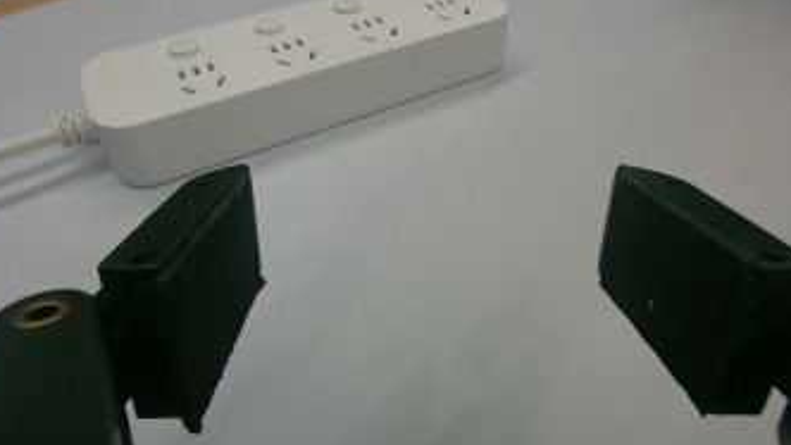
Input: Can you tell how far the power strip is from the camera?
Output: Somewhere near 21.6 centimeters.
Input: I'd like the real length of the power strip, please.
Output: I make the power strip about 19.3 centimeters.
